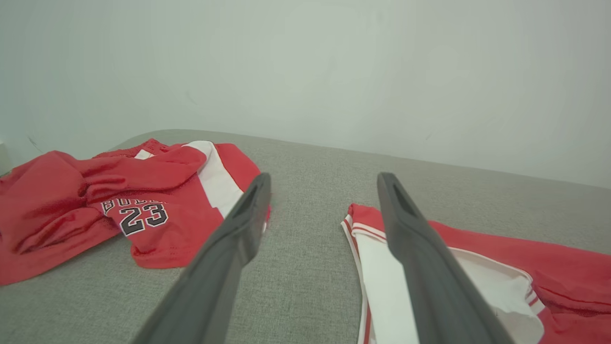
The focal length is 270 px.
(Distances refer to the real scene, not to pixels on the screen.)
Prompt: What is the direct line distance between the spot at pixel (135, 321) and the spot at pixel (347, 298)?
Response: about 166 mm

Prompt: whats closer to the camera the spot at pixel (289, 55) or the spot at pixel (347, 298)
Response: the spot at pixel (347, 298)

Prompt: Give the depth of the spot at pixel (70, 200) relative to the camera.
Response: about 247 mm

